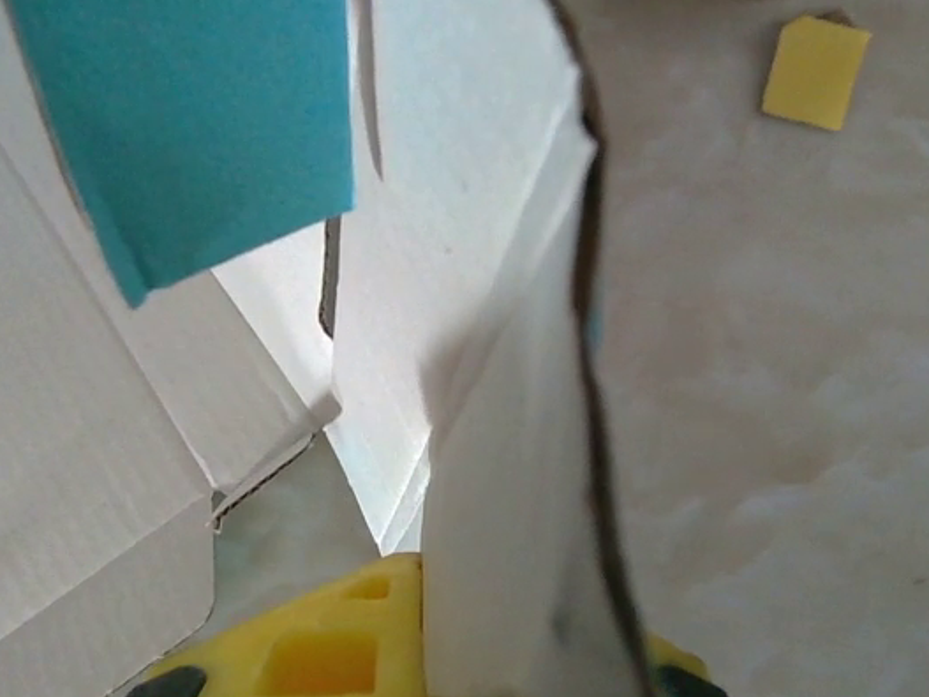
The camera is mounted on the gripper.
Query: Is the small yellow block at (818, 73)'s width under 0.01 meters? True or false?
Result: false
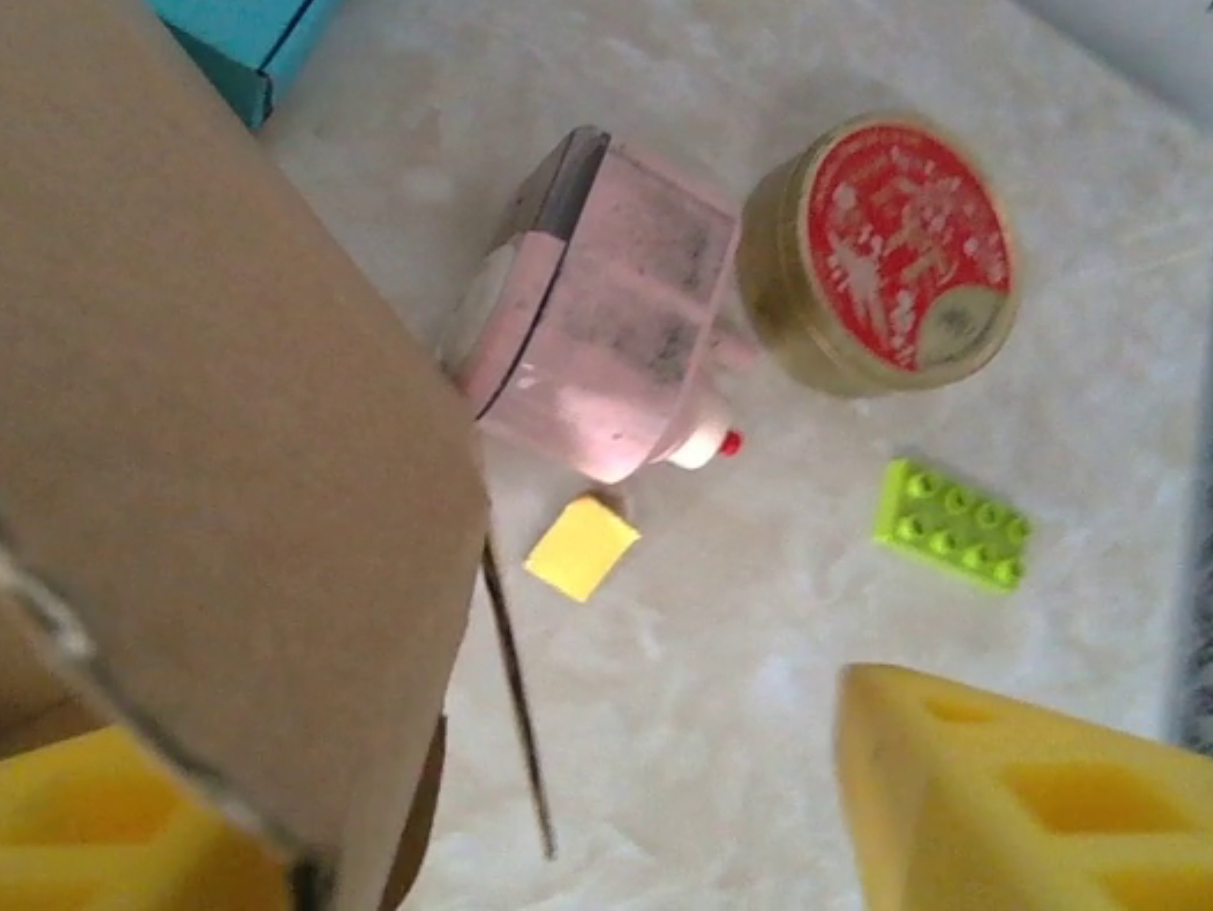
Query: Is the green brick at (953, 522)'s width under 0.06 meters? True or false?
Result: true
